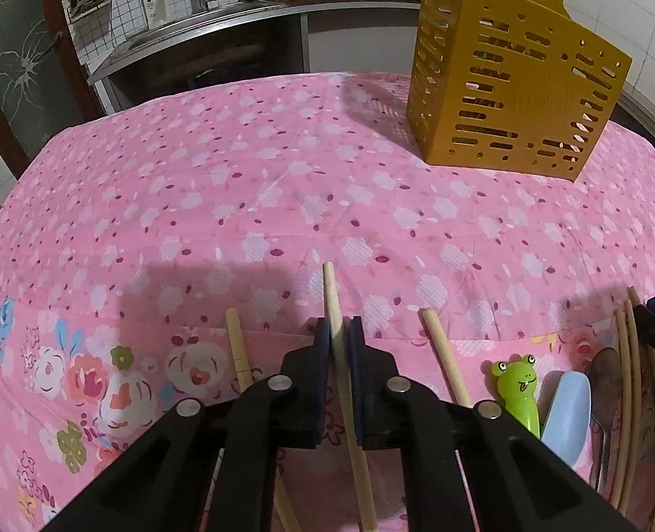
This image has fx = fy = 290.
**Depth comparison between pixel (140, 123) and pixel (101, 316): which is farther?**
pixel (140, 123)

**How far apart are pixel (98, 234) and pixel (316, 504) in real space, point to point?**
21.1 cm

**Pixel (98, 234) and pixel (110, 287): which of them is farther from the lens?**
pixel (98, 234)

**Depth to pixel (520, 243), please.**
14.9 cm

